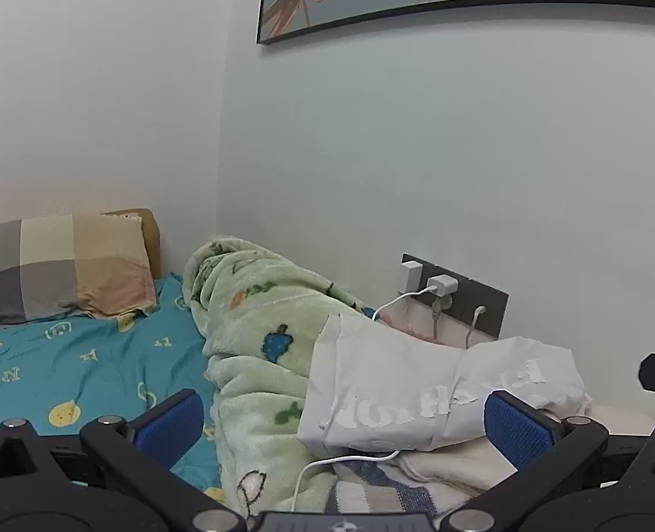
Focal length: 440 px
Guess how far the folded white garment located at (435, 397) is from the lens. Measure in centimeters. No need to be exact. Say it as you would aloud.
forty-six centimetres
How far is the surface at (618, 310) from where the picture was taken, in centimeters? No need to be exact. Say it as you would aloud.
fifty centimetres
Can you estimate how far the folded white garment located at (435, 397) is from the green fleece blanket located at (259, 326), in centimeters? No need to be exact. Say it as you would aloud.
thirty-six centimetres
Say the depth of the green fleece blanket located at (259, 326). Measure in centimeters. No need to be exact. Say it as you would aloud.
seventy-three centimetres
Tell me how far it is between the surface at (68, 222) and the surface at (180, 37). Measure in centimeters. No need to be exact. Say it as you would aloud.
seventy-nine centimetres
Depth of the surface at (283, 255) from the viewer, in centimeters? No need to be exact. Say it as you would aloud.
one hundred twenty-two centimetres
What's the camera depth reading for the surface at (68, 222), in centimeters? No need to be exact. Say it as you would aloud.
one hundred twenty-seven centimetres
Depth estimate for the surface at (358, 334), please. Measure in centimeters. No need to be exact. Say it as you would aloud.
sixty-one centimetres
